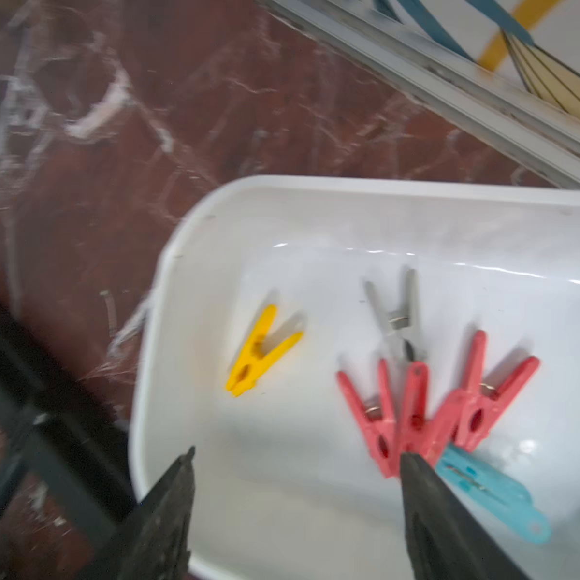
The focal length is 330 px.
(1) Is the gripper going to be short of the grey clothespin at <396, 317> even after moving 0.06m in the direction it points? True or false?
Solution: true
(2) Is the gripper going to be short of the white bin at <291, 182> even after moving 0.1m in the direction it points? True or false?
Solution: false
(3) Is the gripper going to be short of the light blue clothespin at <492, 489> even after moving 0.018m in the direction it points? True or false?
Solution: true
(4) Is the gripper going to be short of the yellow clothespin at <261, 359> even after moving 0.06m in the direction it points? True or false?
Solution: true
(5) Is the yellow clothespin at <261, 359> on the left or right of the gripper as seen in the photo?
Solution: left
